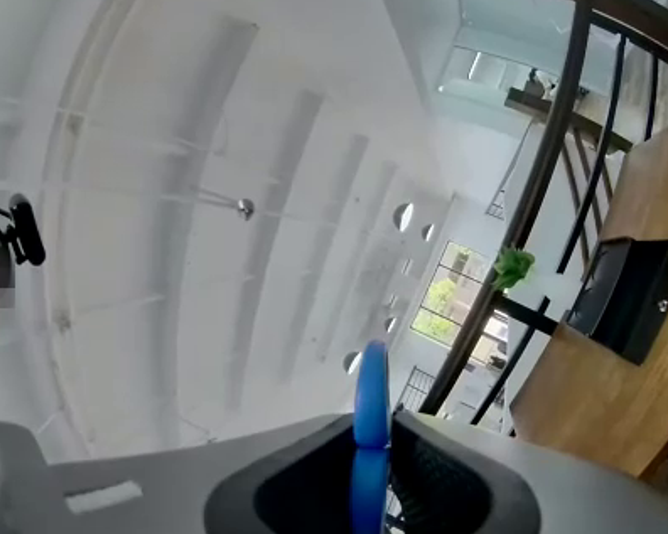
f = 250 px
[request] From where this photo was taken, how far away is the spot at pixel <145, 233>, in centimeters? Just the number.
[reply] 227.1
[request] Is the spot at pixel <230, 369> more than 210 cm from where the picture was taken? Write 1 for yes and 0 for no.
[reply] 1
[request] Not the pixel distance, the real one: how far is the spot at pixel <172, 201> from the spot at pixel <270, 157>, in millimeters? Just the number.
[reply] 1361
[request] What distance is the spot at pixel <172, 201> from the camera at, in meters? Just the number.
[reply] 2.393
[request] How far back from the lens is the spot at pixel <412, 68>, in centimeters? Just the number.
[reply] 202.8
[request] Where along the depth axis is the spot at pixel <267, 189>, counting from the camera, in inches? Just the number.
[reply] 133.9
